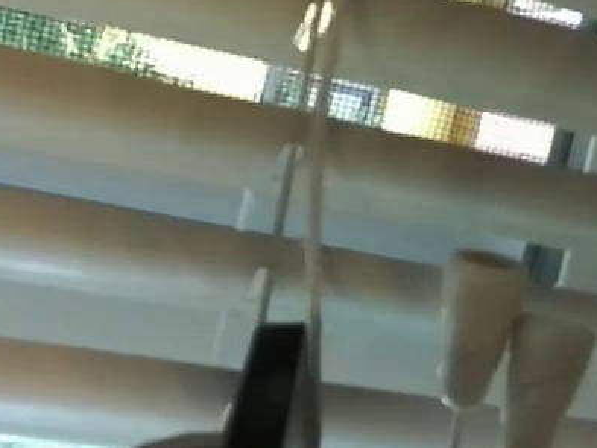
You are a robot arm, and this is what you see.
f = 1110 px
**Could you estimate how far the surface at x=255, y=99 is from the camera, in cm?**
About 16.3 centimetres

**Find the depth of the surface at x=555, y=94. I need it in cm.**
About 16.8 centimetres

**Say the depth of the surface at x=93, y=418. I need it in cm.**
About 17.1 centimetres

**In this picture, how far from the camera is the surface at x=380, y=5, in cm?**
About 16.1 centimetres

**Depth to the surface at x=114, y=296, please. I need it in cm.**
About 16.8 centimetres

